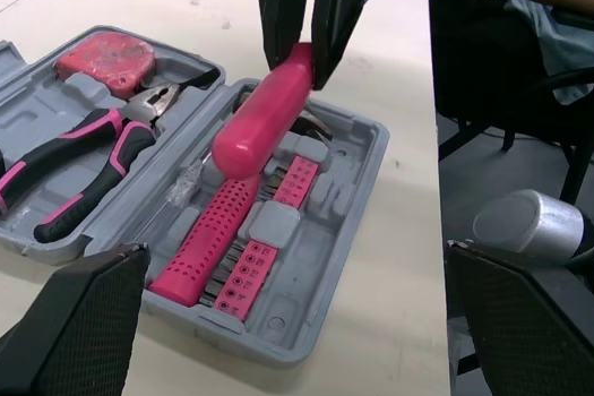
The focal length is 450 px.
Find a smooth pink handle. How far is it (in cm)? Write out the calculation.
Pixel: (244, 145)
Edges: (250, 95), (289, 127)
Size in the image = √((289 - 250)² + (127 - 95)²) = 50 px
Real size ≈ 2.1 cm
Distance = focal length · real size / size in the image = 450 · 2.1 / 50 = 18.9 cm
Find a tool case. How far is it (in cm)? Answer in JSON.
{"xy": [25, 106], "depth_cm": 29.0}
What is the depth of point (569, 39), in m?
0.85
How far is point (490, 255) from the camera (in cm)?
8.8
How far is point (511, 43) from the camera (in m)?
0.89
